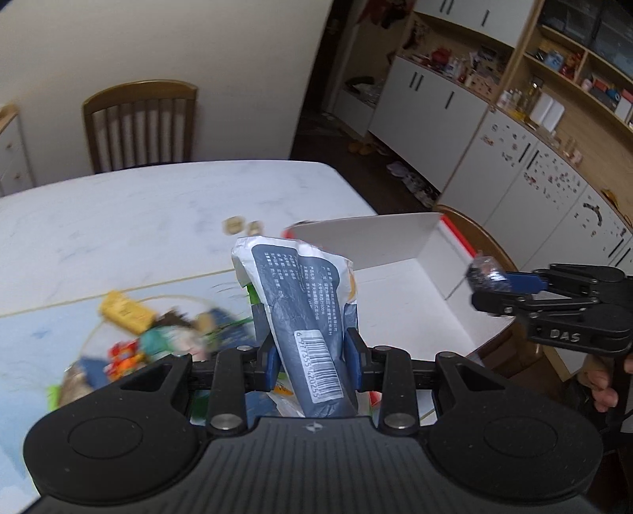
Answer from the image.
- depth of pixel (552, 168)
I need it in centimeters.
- approx. 126.2 cm
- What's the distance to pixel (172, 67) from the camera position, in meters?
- approx. 0.860 m
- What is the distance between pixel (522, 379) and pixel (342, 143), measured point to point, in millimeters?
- approx. 2462 mm
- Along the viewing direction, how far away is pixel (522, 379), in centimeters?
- approx. 132.6 cm
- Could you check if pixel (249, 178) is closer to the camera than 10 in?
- no
